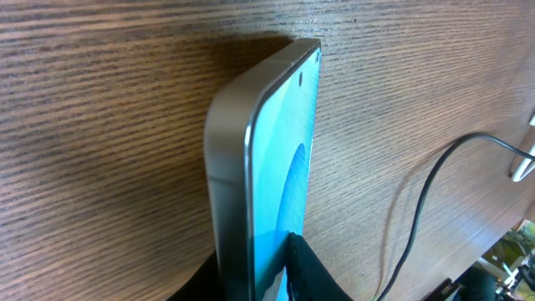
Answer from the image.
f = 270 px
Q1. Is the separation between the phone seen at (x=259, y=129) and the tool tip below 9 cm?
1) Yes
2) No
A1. 1)

